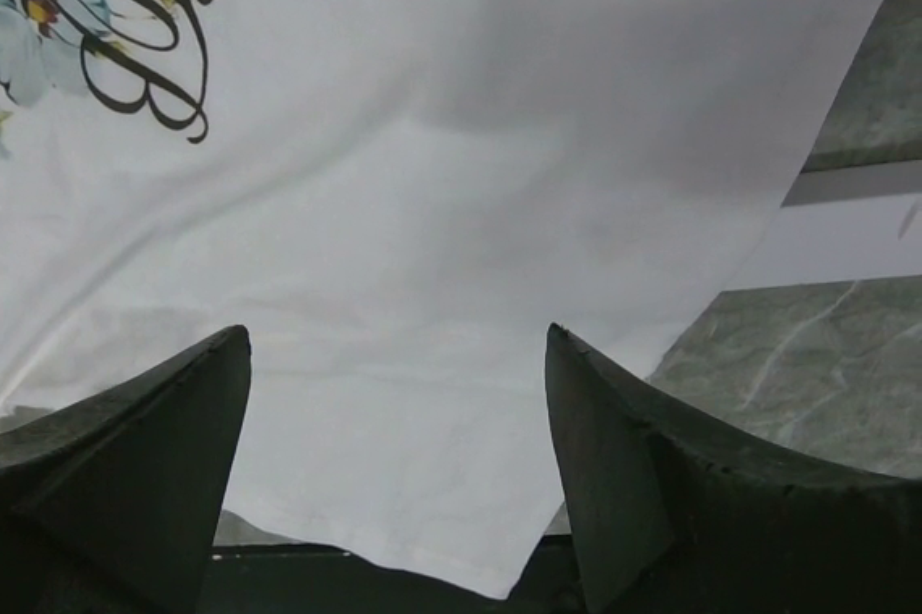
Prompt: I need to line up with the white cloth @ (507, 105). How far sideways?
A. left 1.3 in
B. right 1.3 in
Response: B

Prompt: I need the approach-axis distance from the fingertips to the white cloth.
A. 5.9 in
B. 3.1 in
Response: B

